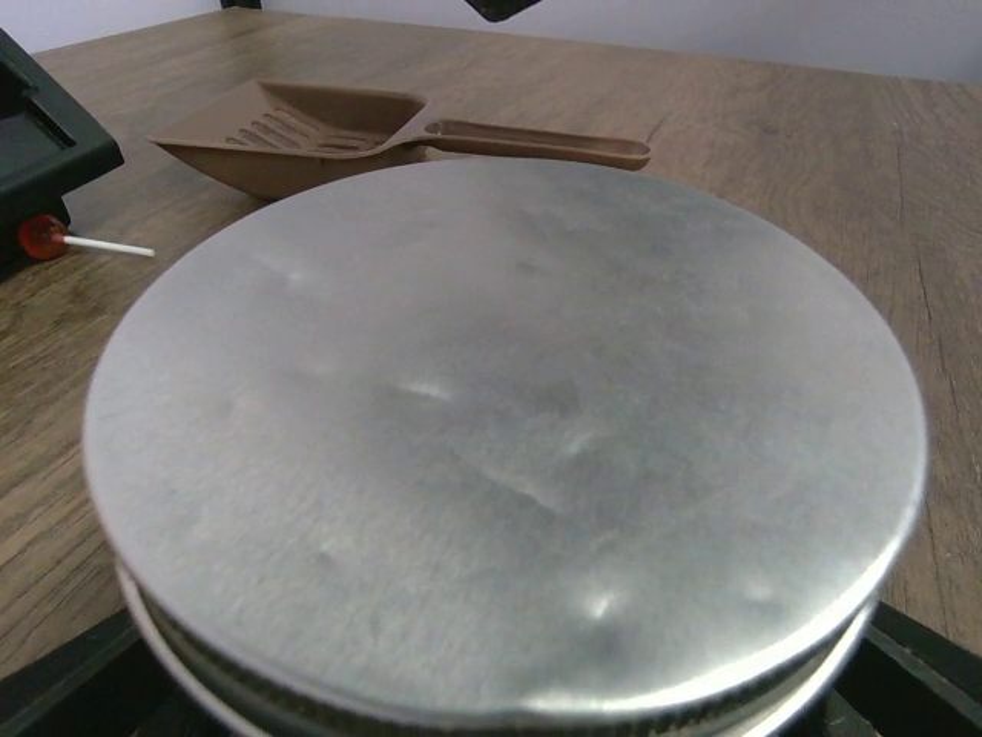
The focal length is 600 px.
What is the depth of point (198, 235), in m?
0.222
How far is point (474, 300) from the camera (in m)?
0.068
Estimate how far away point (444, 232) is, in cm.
7.9
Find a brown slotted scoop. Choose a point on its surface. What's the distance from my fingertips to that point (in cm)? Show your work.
Where the fingertips would meet: pixel (501, 592), depth ≈ 9.5 cm
Brown slotted scoop: pixel (329, 122), depth ≈ 29.8 cm
Ahead = object depth - fingertip depth = 29.8 - 9.5 = 20.3 cm
Right of the fingertips ≈ -8.4 cm
Down from the fingertips ≈ -16.0 cm
Straight-line distance = sqrt(ahead^2 + right^2 + down^2) = sqrt(20.3^2 + (-8.4)^2 + (-16.0)^2) = 27.2 cm
